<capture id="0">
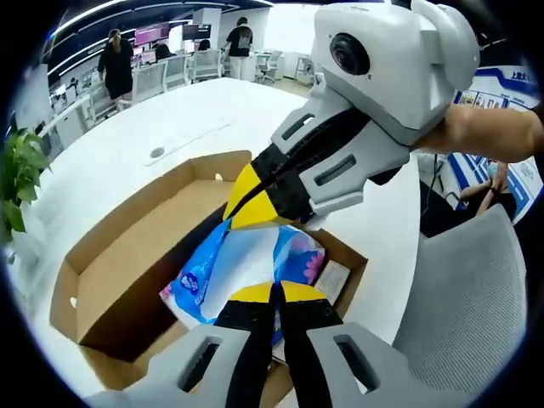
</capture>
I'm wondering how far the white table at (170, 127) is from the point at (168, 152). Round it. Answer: The vector from the point at (168, 152) to the white table at (170, 127) has a length of 14 cm.
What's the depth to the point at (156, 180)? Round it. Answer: The point at (156, 180) lies at roughly 24 cm from the camera.
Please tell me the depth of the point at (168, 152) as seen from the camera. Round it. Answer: In camera coordinates, the point at (168, 152) has a depth of 35 cm.
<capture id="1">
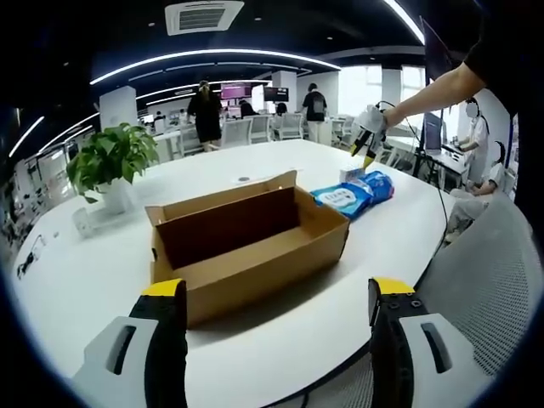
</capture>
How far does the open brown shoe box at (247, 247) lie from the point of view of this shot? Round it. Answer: Seen from the camera, the open brown shoe box at (247, 247) lies at a depth of 34 cm.
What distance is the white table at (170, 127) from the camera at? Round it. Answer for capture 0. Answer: Along the camera's viewing axis, the white table at (170, 127) is 43 cm out.
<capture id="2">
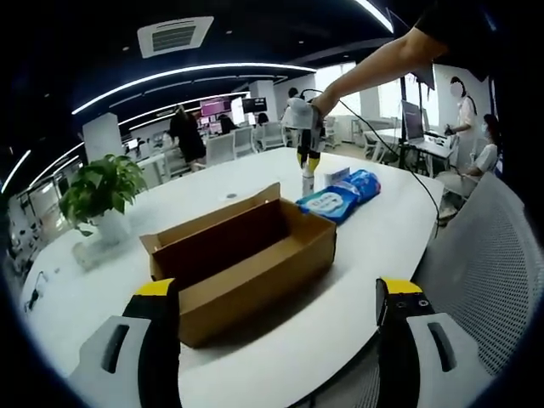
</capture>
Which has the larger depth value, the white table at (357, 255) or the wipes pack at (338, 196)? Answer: Between the white table at (357, 255) and the wipes pack at (338, 196), the object deeper in the scene is the wipes pack.
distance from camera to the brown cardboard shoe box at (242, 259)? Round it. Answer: Measured from the camera, the brown cardboard shoe box at (242, 259) is 35 cm away.
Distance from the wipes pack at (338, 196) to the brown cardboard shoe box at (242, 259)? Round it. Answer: The distance from the brown cardboard shoe box at (242, 259) to the wipes pack at (338, 196) is 30 cm.
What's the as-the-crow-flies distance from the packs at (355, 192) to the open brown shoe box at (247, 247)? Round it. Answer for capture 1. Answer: Measured point to point, the packs at (355, 192) and the open brown shoe box at (247, 247) are 32 cm apart.
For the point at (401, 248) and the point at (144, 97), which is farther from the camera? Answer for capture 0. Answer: Of the point at (401, 248) and the point at (144, 97), the more remote from the camera is the point at (144, 97).
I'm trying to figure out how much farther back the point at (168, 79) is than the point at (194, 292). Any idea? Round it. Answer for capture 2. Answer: The extra depth of the point at (168, 79) over the point at (194, 292) is 312 cm.
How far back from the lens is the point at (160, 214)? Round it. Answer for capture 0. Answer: In camera coordinates, the point at (160, 214) has a depth of 21 cm.
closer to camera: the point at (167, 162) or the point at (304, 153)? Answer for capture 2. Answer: Out of the point at (167, 162) and the point at (304, 153), closest to the camera is the point at (304, 153).
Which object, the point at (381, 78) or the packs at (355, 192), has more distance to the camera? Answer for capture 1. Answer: As for the point at (381, 78) and the packs at (355, 192), the farther away is the point at (381, 78).
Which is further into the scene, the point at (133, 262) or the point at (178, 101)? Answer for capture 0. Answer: Measured from the camera, the farther of the point at (133, 262) and the point at (178, 101) is the point at (178, 101).
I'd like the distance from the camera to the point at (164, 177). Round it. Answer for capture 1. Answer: The depth of the point at (164, 177) is 71 cm.
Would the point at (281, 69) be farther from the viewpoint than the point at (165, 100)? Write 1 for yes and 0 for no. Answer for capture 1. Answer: 1
